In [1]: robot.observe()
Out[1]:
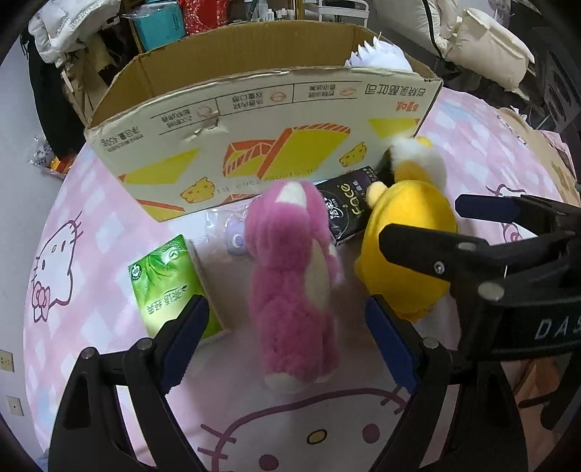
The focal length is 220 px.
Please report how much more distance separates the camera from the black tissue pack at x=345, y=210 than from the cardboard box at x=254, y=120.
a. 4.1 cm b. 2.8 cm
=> a
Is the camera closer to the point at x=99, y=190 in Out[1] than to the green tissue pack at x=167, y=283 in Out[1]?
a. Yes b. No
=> b
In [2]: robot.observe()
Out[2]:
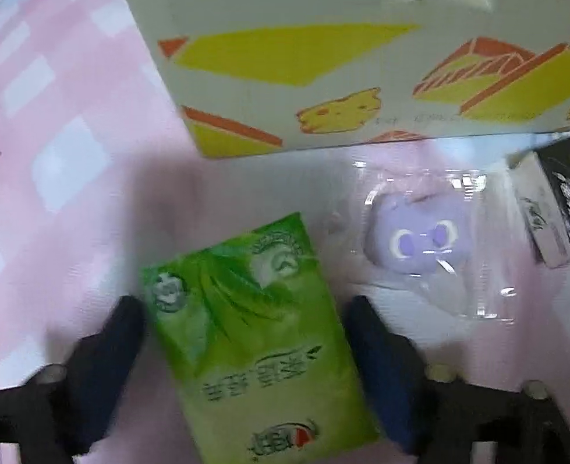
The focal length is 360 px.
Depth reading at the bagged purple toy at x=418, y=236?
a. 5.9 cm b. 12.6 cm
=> b
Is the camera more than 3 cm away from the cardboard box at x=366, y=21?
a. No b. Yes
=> b
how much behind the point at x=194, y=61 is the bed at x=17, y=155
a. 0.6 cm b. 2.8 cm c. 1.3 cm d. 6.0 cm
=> d
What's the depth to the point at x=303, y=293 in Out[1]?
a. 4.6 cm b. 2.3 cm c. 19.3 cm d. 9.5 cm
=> d
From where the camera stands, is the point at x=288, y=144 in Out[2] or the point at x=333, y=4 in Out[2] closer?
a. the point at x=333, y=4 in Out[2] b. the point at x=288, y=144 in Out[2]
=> a
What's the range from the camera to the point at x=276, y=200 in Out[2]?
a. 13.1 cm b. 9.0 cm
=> a
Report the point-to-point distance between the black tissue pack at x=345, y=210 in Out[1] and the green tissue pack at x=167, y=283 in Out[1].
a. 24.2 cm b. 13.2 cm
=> b
